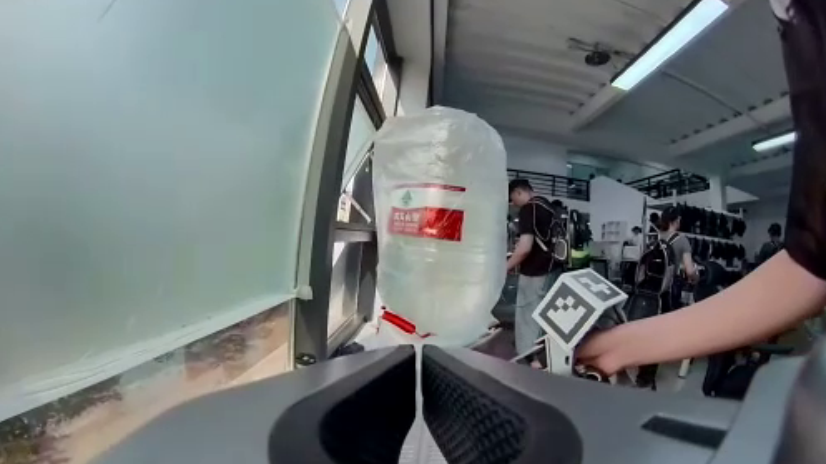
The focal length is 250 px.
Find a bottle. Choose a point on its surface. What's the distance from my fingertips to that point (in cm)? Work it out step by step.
Where the fingertips would meet: pixel (433, 337), depth ≈ 11.0 cm
Bottle: pixel (437, 217), depth ≈ 44.8 cm
Forward = object depth − fingertip depth = 44.8 − 11.0 = 33.8 cm
Right of the fingertips ≈ 3.1 cm
Down from the fingertips ≈ -6.1 cm
Distance = √(forward² + right² + down²) = √(33.8² + 3.1² + (-6.1)²) = 34.5 cm
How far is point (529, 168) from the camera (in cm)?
404.4
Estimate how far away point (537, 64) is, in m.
2.165
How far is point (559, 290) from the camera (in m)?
0.266
